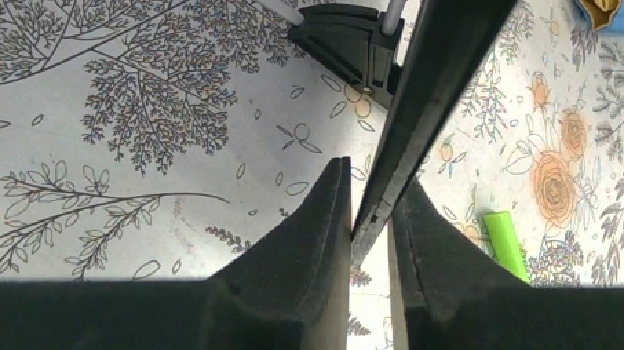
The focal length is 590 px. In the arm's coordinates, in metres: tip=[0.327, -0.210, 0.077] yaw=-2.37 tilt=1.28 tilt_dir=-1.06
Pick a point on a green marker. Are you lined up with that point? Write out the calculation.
Green marker: at (500, 228)
Where the gripper would land if lowered straight down: (237, 201)
Gap right in the image ~ 0.134 m
Gap up in the image ~ -0.002 m
Image right, in the arm's axes = (cos(yaw), sin(yaw)) = (cos(-2.37), sin(-2.37)) = (-0.717, -0.697)
Image up, in the arm's axes = (-sin(yaw), cos(yaw)) = (0.697, -0.717)
Move = gap right * image right + gap up * image up = 0.134 * (-0.717, -0.697) + (-0.002) * (0.697, -0.717) = (-0.097, -0.092) m
New position = tip + move = (0.327, -0.210) + (-0.097, -0.092) = (0.230, -0.302) m
Length of the move = sqrt((-0.097)**2 + (-0.092)**2) = 0.134 m
Lined up (within 0.02 m)? 0.134 >= 0.02, so no
